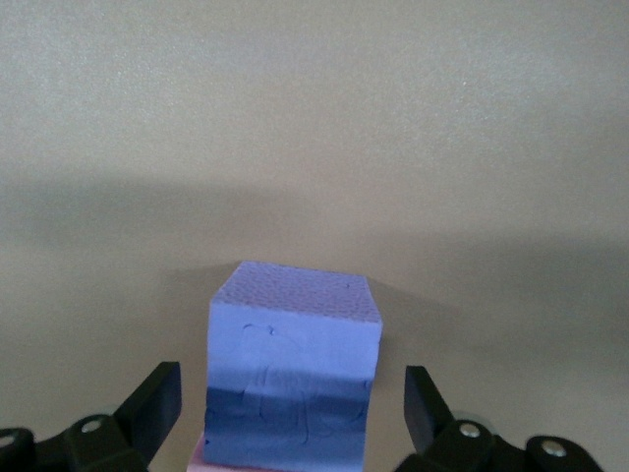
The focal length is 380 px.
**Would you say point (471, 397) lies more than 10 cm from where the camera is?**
Yes

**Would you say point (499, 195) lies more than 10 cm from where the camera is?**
Yes

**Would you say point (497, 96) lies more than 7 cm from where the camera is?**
Yes

